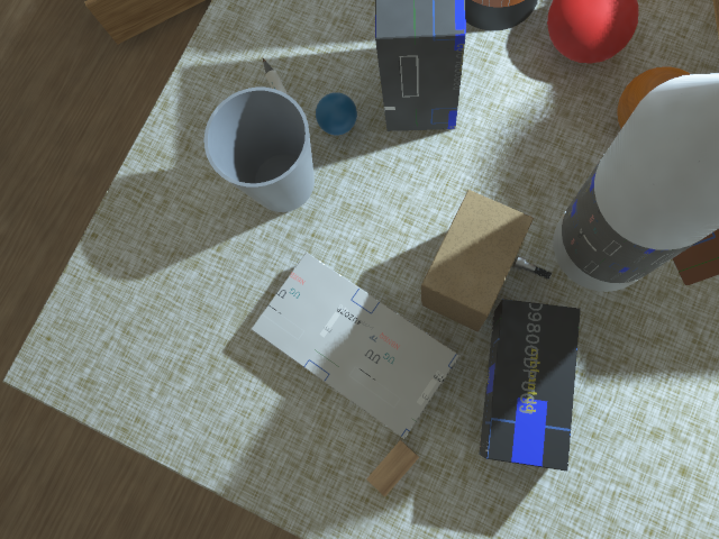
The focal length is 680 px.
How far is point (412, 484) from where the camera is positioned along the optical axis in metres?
0.589

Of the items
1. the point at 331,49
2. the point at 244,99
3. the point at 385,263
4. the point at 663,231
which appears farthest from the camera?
the point at 331,49

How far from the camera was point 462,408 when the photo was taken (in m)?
0.599

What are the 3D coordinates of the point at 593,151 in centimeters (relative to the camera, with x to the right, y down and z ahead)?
(22.0, -11.1, 63.8)

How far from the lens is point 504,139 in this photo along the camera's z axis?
648 mm

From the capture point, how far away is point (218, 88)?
0.688m

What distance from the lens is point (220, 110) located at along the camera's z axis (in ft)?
1.847

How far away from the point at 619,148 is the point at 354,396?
0.296 metres

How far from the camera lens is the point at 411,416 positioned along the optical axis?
22.54 inches

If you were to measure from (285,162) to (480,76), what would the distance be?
0.680 ft

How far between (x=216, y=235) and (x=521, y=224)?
29.3 cm

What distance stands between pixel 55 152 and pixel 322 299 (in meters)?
1.151

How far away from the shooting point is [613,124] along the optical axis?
0.642 metres

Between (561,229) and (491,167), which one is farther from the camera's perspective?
(491,167)

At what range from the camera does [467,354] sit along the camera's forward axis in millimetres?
609

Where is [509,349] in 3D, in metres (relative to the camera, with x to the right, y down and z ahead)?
(0.119, 0.064, 0.538)

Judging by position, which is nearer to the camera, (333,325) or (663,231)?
(663,231)

